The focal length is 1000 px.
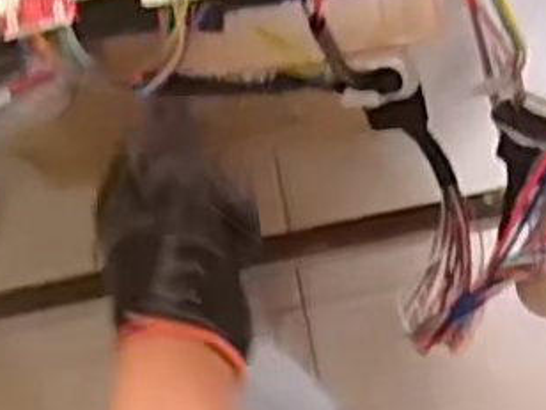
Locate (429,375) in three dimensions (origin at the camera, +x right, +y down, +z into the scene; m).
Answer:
(0.174, 0.190, 1.113)

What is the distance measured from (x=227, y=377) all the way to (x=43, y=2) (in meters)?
0.177

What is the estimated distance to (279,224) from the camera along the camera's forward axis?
3.717 feet

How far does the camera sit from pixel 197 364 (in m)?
0.415

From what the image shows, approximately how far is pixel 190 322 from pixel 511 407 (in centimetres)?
73.1

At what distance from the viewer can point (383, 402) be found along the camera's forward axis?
1134 mm

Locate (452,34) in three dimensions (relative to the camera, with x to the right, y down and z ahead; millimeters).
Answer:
(189, -180, 1037)

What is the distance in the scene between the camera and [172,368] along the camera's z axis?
402 mm

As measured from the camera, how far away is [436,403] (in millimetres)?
1110

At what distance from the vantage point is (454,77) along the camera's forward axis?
1.083 meters

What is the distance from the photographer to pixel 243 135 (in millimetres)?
1112

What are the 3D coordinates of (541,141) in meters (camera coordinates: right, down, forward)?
(0.138, -0.033, 0.503)

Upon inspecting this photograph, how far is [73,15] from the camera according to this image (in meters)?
0.342

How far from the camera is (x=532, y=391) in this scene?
3.459 ft

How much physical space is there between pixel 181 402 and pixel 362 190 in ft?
2.412
